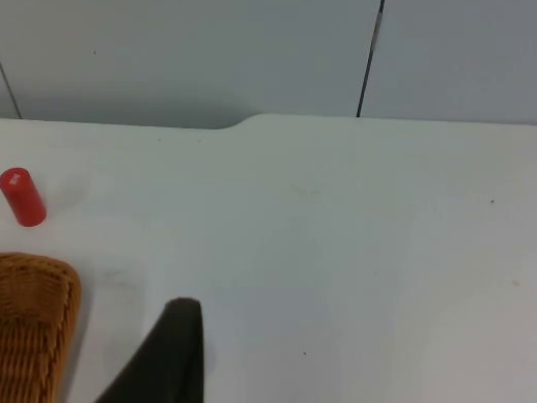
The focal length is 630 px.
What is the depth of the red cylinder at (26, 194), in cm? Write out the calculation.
True size ~ 2.7 cm
Opposite edges: (9, 203), (36, 190)
Size in the image = sqrt((36 - 9)**2 + (203 - 190)**2) = 30 px
Depth = focal length * true size / size in the image = 630 * 2.7 / 30 = 56.7 cm
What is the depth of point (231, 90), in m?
0.696
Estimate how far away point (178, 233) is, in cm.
60.9
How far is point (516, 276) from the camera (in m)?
0.576
